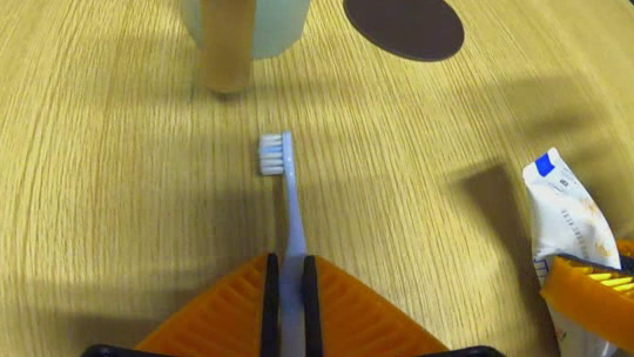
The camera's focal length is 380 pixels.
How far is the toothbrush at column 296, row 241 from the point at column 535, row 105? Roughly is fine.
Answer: 21 centimetres.
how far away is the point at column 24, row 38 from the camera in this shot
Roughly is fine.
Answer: 19 centimetres.
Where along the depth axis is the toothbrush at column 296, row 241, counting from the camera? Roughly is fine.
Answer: 15 centimetres.
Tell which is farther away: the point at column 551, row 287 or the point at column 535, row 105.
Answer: The point at column 535, row 105.
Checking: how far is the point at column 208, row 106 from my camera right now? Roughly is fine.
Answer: 20 centimetres.
